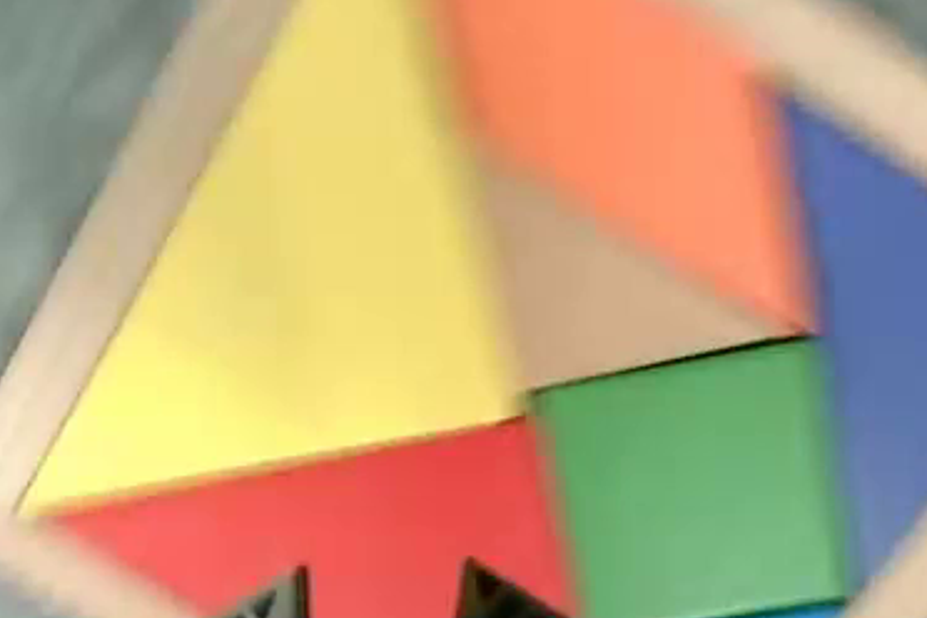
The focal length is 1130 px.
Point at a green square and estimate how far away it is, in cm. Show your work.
Location: (698, 482)
Opposite edges: (559, 517), (831, 467)
Size in pixels = sqrt((831 - 559)**2 + (517 - 467)**2) = 277 px
Actual size ~ 3.4 cm
Distance = focal length * actual size / size in pixels = 1130 * 3.4 / 277 = 13.9 cm
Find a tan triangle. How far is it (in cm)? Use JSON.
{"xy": [599, 295], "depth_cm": 13.5}
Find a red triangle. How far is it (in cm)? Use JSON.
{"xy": [362, 544], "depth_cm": 14.8}
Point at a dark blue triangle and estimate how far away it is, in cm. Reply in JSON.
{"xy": [910, 320], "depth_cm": 13.6}
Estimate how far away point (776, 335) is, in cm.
13.7
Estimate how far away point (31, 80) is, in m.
0.139
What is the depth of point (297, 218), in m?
0.134
